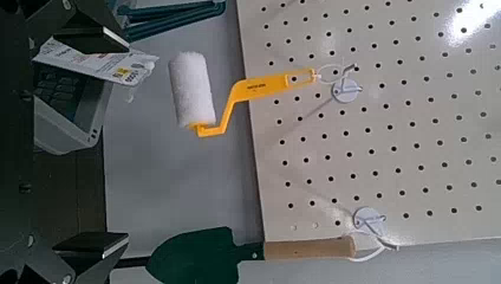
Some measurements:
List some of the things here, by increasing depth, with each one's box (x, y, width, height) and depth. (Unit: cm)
yellow paint roller: [169, 52, 148, 85], 26.5 cm
teal plastic object: [147, 227, 116, 57], 26.5 cm
white pegboard: [238, 0, 263, 245], 33.3 cm

